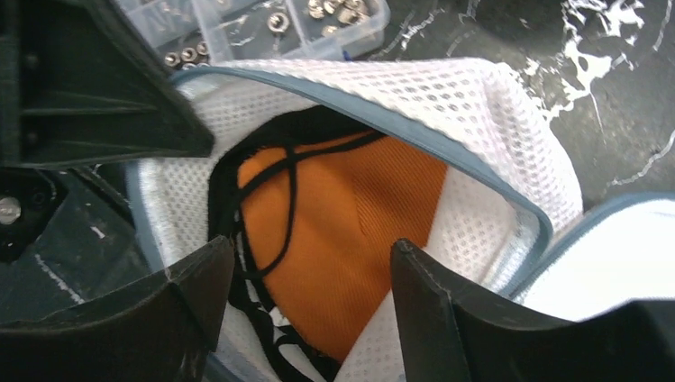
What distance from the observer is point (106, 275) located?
0.868 feet

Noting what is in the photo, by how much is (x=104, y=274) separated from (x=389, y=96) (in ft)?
0.800

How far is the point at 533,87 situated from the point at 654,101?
0.217 feet

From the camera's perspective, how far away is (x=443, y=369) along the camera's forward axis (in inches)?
3.24

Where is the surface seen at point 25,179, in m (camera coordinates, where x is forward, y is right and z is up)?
(0.275, -0.226, 0.008)

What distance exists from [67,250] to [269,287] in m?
0.178

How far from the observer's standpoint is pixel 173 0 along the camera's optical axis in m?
0.243

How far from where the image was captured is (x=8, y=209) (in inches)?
10.85

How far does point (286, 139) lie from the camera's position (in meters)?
0.188

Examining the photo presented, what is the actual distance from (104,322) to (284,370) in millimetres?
135

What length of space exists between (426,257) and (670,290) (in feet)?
0.602

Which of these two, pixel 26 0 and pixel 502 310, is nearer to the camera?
pixel 502 310

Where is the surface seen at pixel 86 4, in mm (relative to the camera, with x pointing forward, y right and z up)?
(122, -80, 59)

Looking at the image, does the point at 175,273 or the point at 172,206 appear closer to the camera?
the point at 175,273

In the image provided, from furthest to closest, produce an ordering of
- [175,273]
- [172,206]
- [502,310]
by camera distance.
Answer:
[172,206], [175,273], [502,310]

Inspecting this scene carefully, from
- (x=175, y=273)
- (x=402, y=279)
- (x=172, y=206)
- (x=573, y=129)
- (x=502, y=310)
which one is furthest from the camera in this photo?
(x=573, y=129)

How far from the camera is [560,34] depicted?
236 mm

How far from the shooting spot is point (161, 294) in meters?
0.086

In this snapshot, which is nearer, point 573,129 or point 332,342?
point 332,342

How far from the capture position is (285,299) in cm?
19.0

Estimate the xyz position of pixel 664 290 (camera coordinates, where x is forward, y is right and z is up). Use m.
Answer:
(0.213, 0.178, -0.054)

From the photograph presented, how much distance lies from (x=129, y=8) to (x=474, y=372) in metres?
0.306

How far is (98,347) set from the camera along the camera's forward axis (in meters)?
0.060
